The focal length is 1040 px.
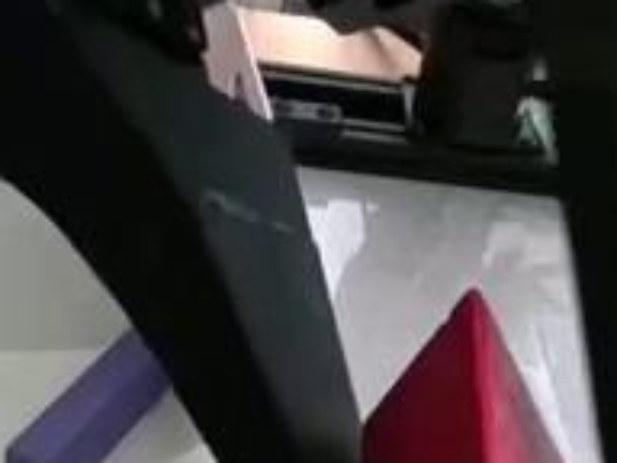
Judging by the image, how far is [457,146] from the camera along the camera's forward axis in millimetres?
524

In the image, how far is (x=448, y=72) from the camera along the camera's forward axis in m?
0.508

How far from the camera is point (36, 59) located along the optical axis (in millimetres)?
109

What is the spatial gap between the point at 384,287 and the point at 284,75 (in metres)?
0.159

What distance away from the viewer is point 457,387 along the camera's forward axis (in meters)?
0.104

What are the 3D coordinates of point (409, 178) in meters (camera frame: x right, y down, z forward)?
(0.050, -0.025, 0.521)

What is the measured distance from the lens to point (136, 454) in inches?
13.08

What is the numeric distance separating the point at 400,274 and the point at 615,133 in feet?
1.170

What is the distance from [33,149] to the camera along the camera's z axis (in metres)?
0.111

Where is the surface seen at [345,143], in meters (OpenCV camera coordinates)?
(0.018, -0.041, 0.512)

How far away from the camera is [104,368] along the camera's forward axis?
33.1 cm

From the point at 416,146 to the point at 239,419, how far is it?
0.418 meters

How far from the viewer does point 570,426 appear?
1.246ft

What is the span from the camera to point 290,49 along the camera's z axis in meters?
0.600

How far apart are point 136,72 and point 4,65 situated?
0.046 ft

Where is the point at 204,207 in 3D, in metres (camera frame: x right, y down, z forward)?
(-0.011, -0.002, 0.114)
